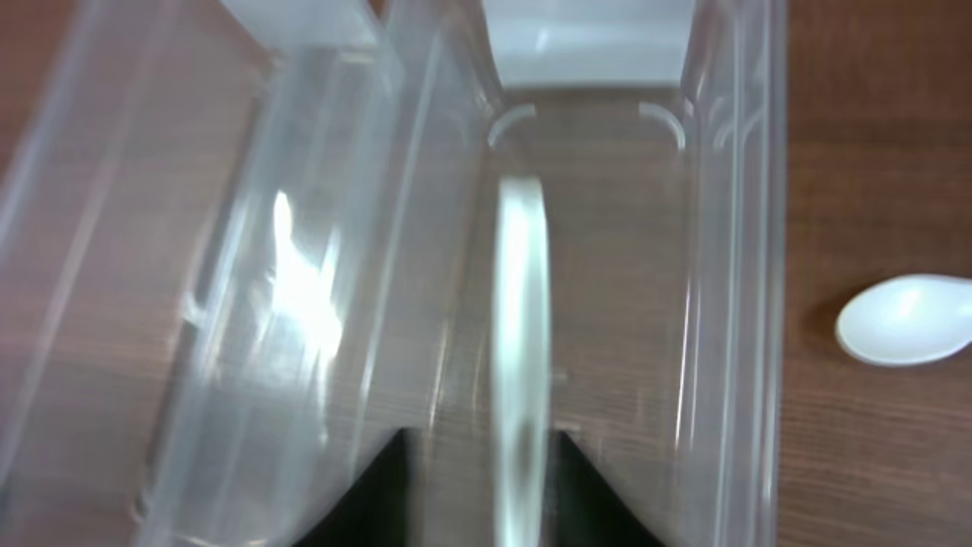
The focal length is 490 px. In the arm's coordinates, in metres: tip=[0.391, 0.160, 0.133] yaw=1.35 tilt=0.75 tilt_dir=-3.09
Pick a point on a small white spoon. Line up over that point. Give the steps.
Small white spoon: at (905, 319)
Where the gripper would land: (553, 432)
Error right in the image ≈ 0.144 m
Error up in the image ≈ 0.046 m
Image right, in the arm's axes = (cos(yaw), sin(yaw)) = (cos(1.35), sin(1.35)) = (0.219, 0.976)
Image up, in the arm's axes = (-sin(yaw), cos(yaw)) = (-0.976, 0.219)
Move = error right × image right + error up × image up = 0.144 × (0.219, 0.976) + 0.046 × (-0.976, 0.219) = (-0.013, 0.151) m
Target = tip + move = (0.391, 0.160) + (-0.013, 0.151) = (0.378, 0.311) m
Length of the move = √((-0.013)² + 0.151²) = 0.152 m
Lined up before the move (within 0.02 m)? 0.152 ≥ 0.02, so no
